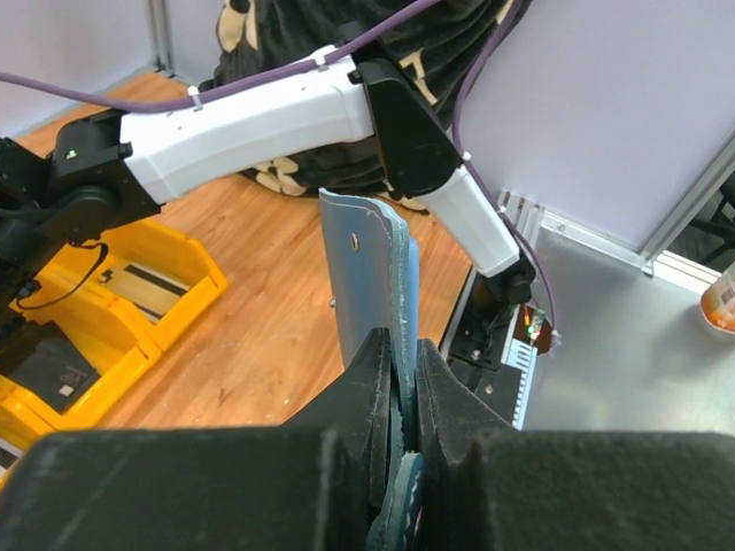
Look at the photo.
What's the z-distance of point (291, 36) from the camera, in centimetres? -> 63.2 centimetres.
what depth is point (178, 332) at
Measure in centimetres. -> 58.5 centimetres.
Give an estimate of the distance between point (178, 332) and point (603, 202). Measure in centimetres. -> 73.0 centimetres.
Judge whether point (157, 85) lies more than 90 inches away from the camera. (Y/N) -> N.
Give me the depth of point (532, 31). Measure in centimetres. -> 73.6 centimetres.
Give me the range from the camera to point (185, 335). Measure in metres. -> 0.618 metres.
